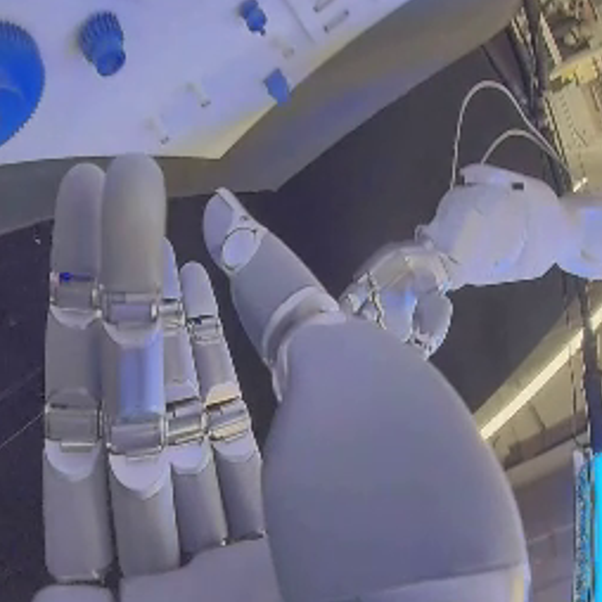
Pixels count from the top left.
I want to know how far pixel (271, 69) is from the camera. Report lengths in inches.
11.0 inches
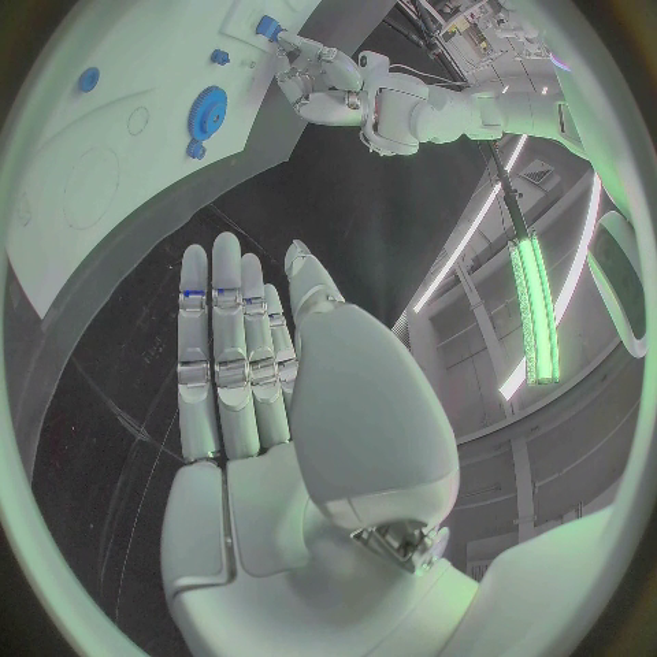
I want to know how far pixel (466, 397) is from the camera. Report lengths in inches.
81.1 inches
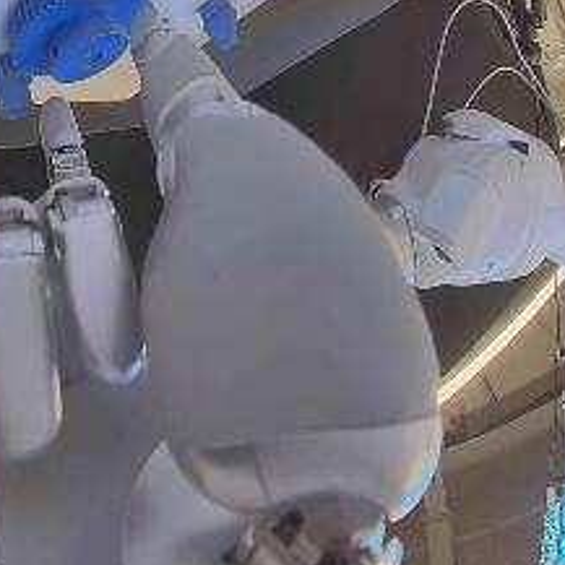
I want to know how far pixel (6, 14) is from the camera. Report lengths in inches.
3.1 inches
